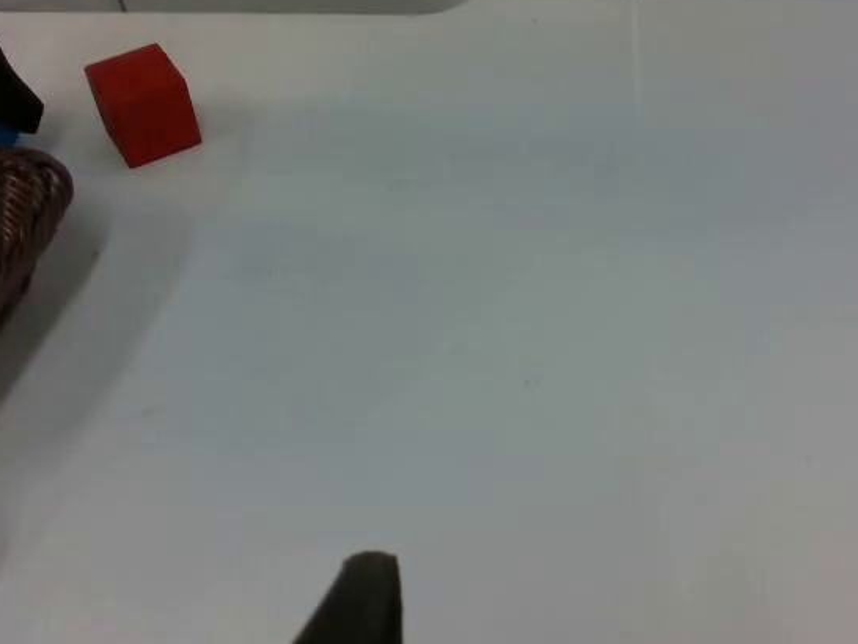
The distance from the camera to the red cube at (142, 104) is 581 millimeters.
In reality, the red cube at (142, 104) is 53 millimeters wide.
